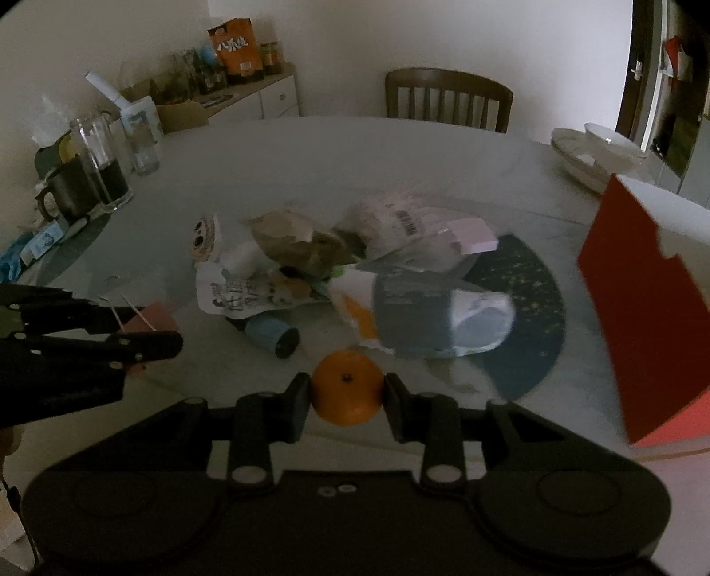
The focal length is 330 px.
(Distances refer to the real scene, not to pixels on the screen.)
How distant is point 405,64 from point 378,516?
4.326 feet

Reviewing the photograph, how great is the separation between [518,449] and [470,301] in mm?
118

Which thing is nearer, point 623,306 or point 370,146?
point 623,306

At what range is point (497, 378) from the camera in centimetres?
21.7

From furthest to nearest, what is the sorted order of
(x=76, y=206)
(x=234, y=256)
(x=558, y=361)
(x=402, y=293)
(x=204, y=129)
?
(x=204, y=129) → (x=76, y=206) → (x=234, y=256) → (x=558, y=361) → (x=402, y=293)

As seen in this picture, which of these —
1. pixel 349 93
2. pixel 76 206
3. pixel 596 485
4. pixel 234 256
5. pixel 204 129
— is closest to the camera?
pixel 596 485

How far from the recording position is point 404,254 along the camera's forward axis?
0.922 feet

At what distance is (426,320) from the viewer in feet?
0.606

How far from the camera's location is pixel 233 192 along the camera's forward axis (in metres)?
0.424

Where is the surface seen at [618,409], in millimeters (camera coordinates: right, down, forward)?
(210, 82, 184)

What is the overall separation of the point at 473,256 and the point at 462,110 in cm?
101.5

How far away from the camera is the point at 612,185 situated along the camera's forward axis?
0.702 ft

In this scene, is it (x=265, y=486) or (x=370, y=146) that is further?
(x=370, y=146)

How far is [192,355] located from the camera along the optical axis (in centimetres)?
24.7

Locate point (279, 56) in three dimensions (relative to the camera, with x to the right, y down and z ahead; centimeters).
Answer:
(-26.7, -96.2, 100.3)

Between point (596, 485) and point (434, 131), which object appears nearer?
point (596, 485)

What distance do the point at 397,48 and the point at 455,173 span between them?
35.45 inches

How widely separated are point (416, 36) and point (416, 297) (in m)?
1.191

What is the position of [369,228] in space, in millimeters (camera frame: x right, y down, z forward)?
(19, -67, 288)

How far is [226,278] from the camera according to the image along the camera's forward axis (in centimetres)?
25.1

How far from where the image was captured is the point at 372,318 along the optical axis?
20.0cm

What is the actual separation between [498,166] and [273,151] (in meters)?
0.368

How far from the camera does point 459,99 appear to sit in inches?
38.91
